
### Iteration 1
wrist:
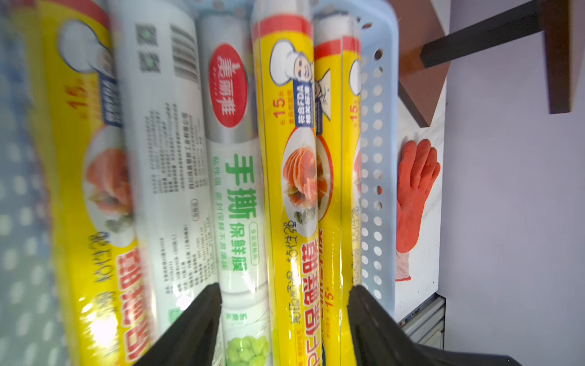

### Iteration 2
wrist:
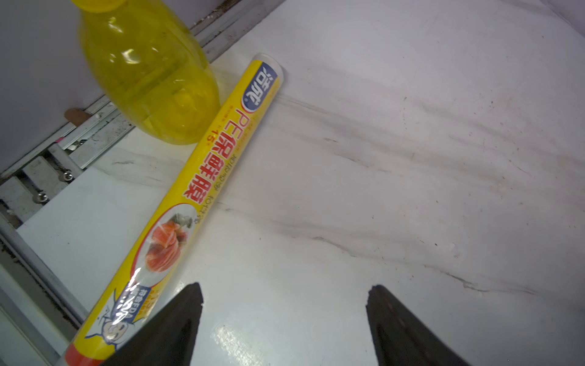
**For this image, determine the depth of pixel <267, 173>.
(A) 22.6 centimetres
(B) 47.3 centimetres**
A

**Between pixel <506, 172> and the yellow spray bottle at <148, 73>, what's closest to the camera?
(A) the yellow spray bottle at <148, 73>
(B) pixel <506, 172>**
A

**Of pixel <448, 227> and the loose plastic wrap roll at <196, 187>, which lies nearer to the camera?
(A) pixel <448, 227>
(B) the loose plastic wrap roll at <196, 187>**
B

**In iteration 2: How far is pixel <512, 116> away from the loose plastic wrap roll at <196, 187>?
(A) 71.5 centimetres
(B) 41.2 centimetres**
B

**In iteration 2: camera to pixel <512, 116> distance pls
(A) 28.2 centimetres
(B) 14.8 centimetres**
A

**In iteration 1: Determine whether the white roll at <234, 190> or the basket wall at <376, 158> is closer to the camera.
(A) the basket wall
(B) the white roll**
B

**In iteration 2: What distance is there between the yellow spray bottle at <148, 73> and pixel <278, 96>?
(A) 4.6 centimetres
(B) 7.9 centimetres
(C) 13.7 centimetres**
C

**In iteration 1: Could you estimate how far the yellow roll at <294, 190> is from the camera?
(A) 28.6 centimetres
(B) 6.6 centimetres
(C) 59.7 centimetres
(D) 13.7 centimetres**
D

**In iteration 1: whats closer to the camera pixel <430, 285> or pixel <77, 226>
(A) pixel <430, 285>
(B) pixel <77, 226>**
B

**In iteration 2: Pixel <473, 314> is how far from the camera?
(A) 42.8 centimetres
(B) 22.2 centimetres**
B

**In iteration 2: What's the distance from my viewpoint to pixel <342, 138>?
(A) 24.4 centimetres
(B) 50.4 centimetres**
A

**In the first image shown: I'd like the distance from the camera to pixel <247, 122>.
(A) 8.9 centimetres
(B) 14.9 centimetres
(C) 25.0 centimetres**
B

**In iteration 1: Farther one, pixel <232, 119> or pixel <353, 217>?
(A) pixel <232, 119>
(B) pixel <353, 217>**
B

